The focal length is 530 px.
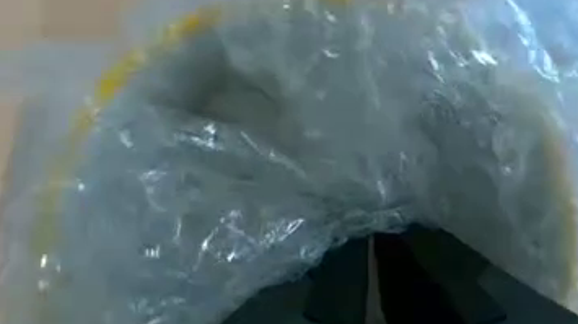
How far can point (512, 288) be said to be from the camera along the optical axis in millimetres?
67

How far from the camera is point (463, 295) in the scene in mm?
65

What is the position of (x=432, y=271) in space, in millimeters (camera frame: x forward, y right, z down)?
(72, 20, 15)

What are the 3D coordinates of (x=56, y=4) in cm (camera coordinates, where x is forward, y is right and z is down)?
(15.5, -6.6, -4.5)

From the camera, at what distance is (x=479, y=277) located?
7.0 centimetres

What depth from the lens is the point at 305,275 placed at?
0.236ft

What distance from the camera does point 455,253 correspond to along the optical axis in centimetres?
7.8

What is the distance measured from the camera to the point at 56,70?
15.5cm

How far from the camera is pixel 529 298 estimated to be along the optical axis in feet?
0.210

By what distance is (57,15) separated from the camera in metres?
0.155

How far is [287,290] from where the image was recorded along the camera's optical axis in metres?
0.068

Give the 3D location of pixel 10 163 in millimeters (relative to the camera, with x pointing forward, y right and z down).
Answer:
(155, -78, 0)
